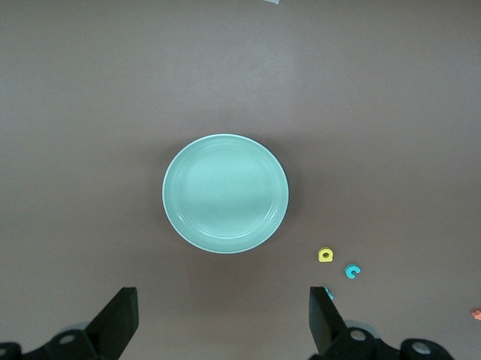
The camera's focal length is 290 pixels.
From the fingertips, the distance to the green plate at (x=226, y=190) comes to 32 centimetres.
